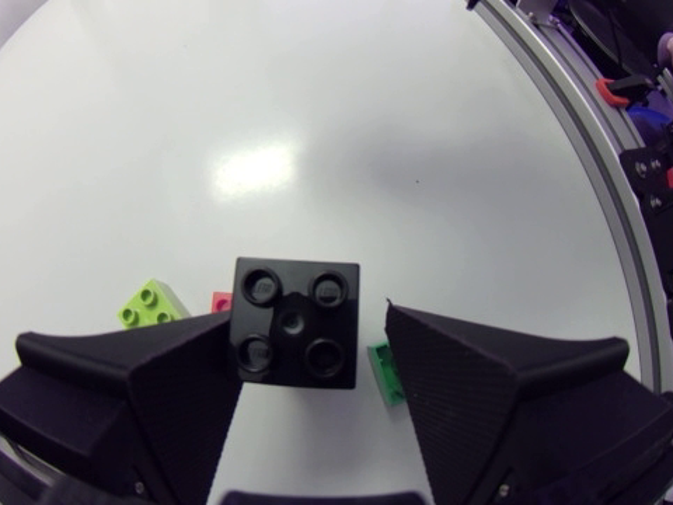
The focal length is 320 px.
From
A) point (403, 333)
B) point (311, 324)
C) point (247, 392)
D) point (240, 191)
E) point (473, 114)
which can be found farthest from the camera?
point (473, 114)

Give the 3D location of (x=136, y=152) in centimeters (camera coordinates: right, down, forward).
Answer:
(-14.4, -7.0, 18.9)

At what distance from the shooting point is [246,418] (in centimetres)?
15.0

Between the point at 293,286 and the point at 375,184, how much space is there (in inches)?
4.54

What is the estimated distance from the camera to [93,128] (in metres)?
0.194

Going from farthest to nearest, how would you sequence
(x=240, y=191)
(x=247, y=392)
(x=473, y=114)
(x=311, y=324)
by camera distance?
(x=473, y=114) → (x=240, y=191) → (x=247, y=392) → (x=311, y=324)

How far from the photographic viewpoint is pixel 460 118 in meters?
0.209

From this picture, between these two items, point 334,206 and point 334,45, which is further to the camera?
point 334,45

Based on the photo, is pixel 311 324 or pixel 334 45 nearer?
pixel 311 324

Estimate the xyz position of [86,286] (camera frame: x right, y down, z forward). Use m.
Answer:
(-0.163, 0.026, 0.161)

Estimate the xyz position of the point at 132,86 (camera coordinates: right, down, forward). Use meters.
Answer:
(-0.177, -0.142, 0.207)

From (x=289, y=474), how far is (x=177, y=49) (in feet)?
1.106

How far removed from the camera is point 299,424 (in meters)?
0.151

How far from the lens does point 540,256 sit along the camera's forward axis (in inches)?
7.24

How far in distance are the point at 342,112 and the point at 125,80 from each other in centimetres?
20.3

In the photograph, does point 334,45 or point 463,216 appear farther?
point 334,45

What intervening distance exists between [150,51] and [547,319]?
15.55 inches

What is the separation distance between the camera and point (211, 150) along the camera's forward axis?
0.191 meters

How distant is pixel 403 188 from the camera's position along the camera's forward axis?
19.0 centimetres

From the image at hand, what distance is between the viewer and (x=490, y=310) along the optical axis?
17.3 cm

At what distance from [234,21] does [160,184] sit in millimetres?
182

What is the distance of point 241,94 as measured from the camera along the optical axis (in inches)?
8.08

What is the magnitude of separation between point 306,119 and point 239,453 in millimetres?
211
